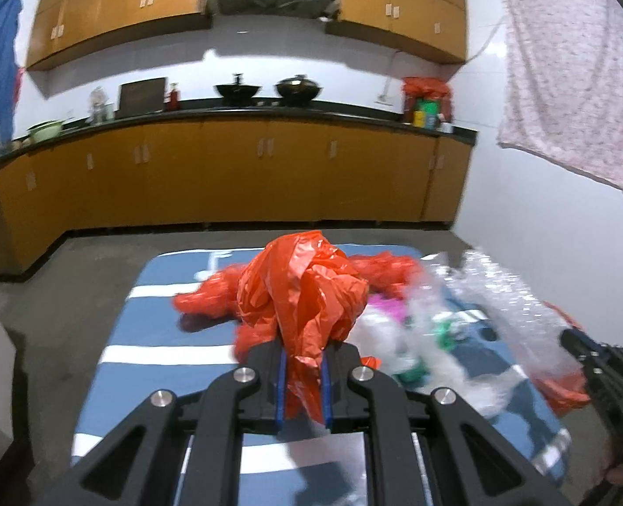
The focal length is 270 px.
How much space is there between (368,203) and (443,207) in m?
0.672

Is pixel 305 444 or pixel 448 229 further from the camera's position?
pixel 448 229

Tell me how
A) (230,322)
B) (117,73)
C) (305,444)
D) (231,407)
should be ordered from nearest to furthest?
(231,407)
(305,444)
(230,322)
(117,73)

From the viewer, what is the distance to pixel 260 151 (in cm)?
146.4

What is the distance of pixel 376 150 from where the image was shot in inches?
62.84

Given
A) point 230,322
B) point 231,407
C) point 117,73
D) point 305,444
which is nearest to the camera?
point 231,407

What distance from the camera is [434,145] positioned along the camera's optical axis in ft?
5.381

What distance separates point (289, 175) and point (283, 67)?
931 millimetres

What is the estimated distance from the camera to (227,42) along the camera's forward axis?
1.477 meters

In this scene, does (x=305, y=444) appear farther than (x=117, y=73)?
No

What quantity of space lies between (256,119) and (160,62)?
1.074 meters

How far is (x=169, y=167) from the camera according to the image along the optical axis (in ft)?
4.514

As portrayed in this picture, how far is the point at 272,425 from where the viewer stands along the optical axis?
2.36 inches

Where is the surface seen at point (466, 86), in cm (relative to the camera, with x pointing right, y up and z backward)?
(127.2, 136.5, -162.4)

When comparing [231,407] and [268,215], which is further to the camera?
[268,215]

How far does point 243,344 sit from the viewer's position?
0.252 meters

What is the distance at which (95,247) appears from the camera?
52.38 inches

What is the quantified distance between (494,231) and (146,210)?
7.689 feet

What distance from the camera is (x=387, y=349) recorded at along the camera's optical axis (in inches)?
8.43

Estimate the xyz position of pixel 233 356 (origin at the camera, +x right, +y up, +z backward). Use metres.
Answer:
(-0.089, -0.118, -0.284)

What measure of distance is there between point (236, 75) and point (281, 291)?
174.8 cm

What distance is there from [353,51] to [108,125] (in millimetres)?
1845

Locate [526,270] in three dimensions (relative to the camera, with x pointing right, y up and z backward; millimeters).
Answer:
(1375, -101, -1319)
